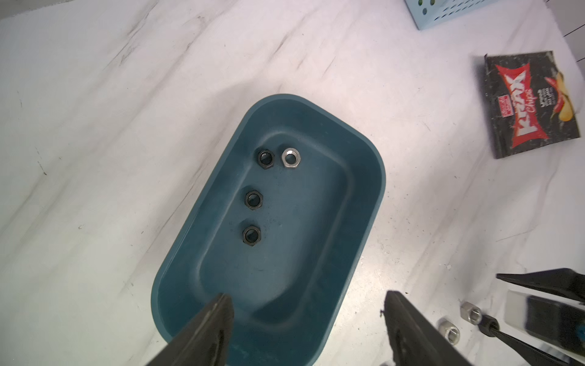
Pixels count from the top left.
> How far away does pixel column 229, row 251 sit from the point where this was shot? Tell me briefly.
The camera is 24.5cm from pixel column 229, row 251.
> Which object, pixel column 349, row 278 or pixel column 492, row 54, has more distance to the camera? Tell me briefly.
It's pixel column 492, row 54.
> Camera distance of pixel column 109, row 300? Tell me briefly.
21.9cm from the camera.
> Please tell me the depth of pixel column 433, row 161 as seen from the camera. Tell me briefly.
31.3cm.
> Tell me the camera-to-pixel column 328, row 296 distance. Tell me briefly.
Looks like 22.2cm.
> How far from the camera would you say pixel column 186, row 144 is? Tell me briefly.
The camera is 24.7cm from pixel column 186, row 144.
